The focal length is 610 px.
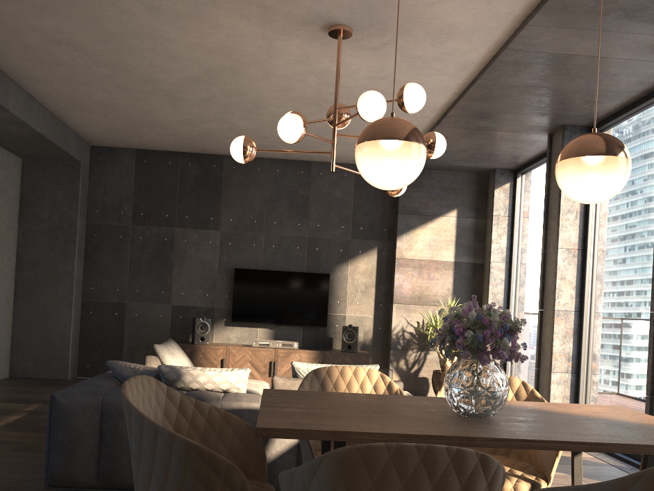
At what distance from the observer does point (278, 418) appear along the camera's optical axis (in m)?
1.78

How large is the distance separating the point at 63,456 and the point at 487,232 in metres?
6.34

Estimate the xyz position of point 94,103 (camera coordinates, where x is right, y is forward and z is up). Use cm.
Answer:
(-238, 640, 145)

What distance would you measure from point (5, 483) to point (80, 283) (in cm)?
483

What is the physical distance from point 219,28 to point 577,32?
8.04 ft

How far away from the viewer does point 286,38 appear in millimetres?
4650

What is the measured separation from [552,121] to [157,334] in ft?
17.6

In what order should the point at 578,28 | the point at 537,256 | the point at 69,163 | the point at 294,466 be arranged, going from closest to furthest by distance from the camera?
the point at 294,466, the point at 578,28, the point at 537,256, the point at 69,163

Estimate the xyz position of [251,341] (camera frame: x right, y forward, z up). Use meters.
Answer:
(-1.00, 8.08, -1.28)

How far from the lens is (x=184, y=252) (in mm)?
8134

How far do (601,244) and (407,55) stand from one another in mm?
2592

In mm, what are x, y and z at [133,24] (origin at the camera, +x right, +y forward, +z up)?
(-1392, 4553, 1580)

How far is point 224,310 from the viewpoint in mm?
8098

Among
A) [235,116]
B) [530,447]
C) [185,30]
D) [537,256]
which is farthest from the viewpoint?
[537,256]

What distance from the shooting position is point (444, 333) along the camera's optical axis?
206 cm

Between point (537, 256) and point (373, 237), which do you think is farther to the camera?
point (373, 237)

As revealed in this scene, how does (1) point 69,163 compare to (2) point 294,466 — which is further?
(1) point 69,163

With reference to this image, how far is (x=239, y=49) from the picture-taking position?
4.89m

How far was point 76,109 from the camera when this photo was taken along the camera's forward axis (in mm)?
6641

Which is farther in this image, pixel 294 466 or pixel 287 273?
pixel 287 273

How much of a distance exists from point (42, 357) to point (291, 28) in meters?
5.40

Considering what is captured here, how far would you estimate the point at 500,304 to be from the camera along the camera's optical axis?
25.8 feet

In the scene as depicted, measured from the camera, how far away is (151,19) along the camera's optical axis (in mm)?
4460
